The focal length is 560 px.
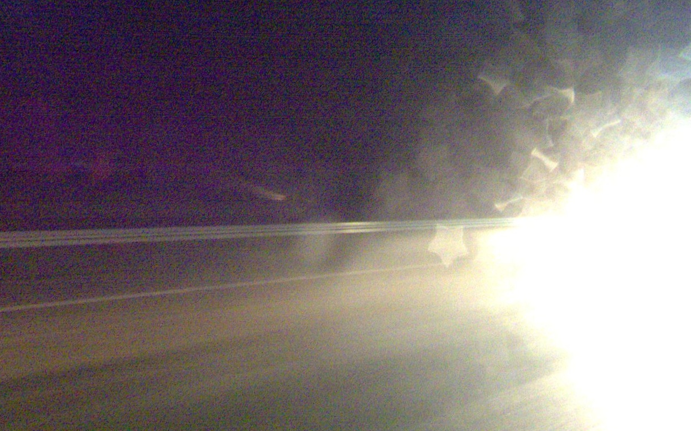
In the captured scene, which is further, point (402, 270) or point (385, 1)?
point (402, 270)

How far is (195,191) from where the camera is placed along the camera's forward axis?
1022 inches

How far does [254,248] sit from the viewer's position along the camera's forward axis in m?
14.3

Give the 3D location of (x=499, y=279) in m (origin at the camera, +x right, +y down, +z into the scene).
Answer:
(2.78, 1.11, 9.90)

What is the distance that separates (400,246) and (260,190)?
1085cm

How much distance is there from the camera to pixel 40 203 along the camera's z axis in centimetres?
1646

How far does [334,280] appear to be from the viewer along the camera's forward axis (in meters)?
9.89

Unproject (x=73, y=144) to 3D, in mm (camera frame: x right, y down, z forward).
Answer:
(-11977, -3059, 25485)

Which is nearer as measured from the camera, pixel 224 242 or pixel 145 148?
pixel 224 242

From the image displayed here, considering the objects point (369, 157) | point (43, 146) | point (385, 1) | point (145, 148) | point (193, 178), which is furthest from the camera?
point (369, 157)

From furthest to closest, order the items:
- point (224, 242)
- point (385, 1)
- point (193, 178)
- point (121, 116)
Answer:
point (121, 116)
point (193, 178)
point (224, 242)
point (385, 1)

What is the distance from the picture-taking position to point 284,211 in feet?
76.9

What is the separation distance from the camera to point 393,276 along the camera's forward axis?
10423mm

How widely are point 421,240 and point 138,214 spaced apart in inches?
343

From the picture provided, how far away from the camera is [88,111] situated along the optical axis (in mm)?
27413

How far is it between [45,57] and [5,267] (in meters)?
18.5

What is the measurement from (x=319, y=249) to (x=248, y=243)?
1909mm

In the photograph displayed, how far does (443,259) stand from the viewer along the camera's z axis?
12937 mm

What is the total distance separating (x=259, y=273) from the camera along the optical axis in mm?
10808

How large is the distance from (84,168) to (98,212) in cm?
1079

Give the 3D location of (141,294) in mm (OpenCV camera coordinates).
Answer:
(-3067, 1136, 8723)

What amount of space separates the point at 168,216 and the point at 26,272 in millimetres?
7042

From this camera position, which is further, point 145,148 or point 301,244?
point 145,148
